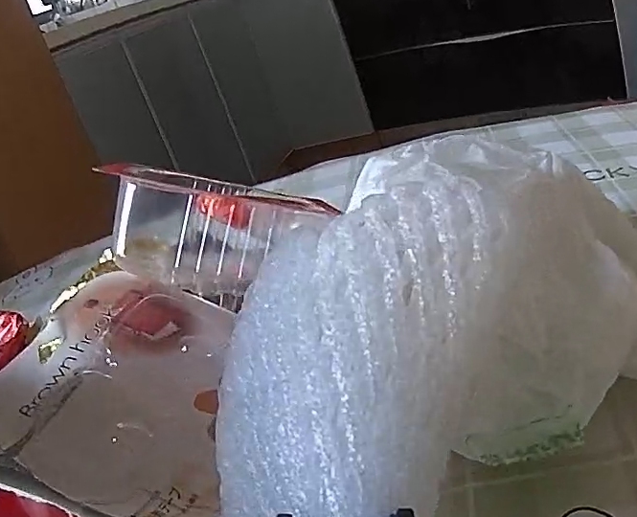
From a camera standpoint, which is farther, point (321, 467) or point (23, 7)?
point (23, 7)

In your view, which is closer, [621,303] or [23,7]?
[621,303]

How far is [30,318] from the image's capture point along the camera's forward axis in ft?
1.706

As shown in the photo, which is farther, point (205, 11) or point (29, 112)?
point (205, 11)

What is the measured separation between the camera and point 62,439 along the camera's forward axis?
20.3 cm

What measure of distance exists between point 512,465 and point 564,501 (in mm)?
26

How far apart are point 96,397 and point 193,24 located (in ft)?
5.585

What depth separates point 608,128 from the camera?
48.0 cm

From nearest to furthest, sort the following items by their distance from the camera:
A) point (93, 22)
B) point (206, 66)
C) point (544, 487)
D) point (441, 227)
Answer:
point (441, 227) → point (544, 487) → point (93, 22) → point (206, 66)

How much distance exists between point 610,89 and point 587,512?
6.516ft

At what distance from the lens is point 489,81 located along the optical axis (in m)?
1.939

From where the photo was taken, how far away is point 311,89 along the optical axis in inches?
83.21

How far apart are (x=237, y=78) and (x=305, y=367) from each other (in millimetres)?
1911

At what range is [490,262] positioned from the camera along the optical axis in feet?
0.428

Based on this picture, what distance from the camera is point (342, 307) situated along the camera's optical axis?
0.418 feet

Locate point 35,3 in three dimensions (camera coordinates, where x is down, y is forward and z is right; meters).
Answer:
(-0.968, 1.812, -0.995)

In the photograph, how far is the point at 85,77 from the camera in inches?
48.98

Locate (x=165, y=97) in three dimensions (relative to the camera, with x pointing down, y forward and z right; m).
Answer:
(-0.452, 1.535, -0.411)

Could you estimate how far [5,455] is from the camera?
0.637ft

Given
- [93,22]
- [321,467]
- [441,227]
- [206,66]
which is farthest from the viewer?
[206,66]

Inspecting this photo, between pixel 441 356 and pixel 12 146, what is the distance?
3.309 ft

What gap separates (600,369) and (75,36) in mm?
1332

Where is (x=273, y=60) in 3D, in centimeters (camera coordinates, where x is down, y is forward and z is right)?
(-73.4, 208.4, -16.6)
